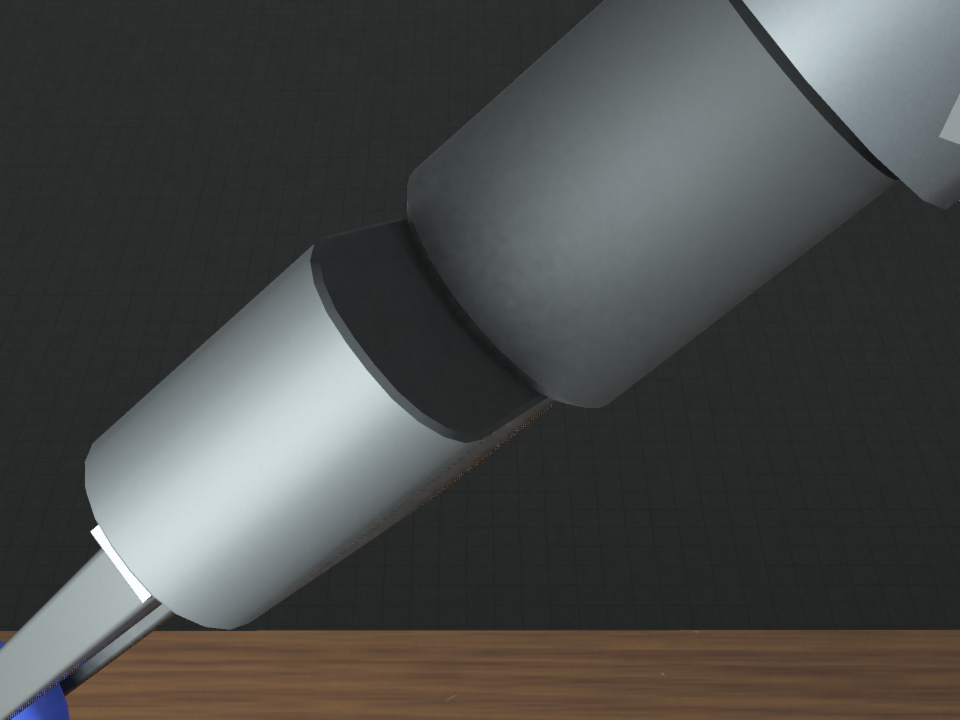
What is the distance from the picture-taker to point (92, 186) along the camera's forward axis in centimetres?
295.9

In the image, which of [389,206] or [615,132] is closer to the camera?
[615,132]

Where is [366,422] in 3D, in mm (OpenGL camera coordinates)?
(-18, -10, -255)

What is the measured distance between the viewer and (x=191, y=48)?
133.21 inches

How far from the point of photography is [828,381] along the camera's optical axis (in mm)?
2522

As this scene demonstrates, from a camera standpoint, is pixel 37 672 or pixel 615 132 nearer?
pixel 615 132

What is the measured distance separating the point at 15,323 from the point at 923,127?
2.512m

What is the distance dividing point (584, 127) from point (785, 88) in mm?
34

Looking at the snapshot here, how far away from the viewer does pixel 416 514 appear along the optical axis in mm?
2283

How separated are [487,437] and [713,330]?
2377mm

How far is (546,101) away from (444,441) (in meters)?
0.063

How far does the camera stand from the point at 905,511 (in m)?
2.292

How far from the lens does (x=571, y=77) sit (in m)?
0.279

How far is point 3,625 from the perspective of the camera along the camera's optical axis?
83.31 inches

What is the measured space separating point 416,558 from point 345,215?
2.833 feet

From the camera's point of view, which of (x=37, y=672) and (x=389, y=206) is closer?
(x=37, y=672)

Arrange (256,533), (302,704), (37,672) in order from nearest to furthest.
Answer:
(256,533) < (37,672) < (302,704)

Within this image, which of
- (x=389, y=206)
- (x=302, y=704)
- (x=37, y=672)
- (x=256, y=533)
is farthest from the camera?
(x=389, y=206)

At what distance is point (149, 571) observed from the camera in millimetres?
273

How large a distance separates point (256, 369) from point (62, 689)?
0.166 metres

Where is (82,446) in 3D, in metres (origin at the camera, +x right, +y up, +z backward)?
(-0.580, -0.126, -2.395)

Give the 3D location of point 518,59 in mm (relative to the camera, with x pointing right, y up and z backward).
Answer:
(79, 614, -3351)

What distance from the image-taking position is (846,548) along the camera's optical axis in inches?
87.94
